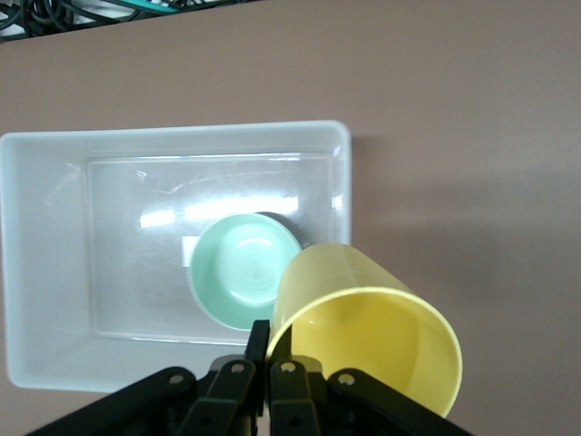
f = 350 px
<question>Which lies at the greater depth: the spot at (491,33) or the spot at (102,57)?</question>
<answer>spot at (102,57)</answer>
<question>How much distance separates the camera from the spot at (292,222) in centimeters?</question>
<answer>38.9</answer>
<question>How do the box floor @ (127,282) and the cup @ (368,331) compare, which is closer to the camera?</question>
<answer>cup</answer>
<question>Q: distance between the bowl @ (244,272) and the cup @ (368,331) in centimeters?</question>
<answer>21.7</answer>
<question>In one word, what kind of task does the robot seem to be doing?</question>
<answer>Pick-and-place</answer>
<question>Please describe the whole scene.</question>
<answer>A black gripper holds a yellow cup at the corner of a clear plastic bin on a plain brownish surface. A mint green bowl sits inside the bin. Some dark cables and a teal one are visible in the top left corner.</answer>
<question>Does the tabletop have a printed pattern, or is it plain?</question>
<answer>Plain, with no printed pattern</answer>
